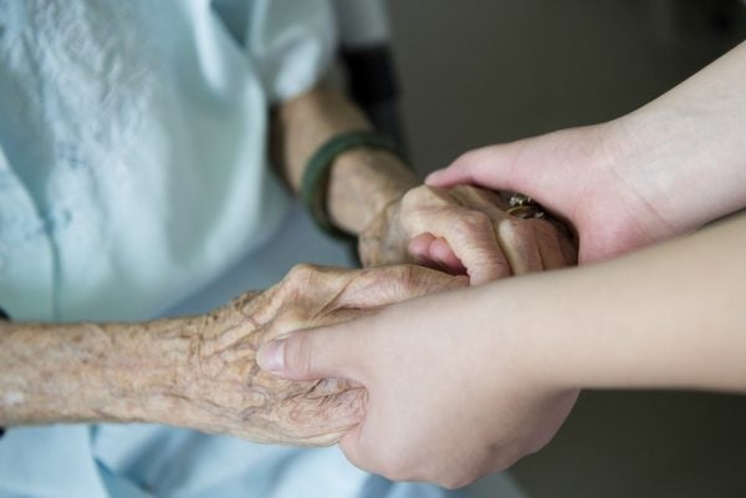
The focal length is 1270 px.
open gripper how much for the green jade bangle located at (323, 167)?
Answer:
63 millimetres
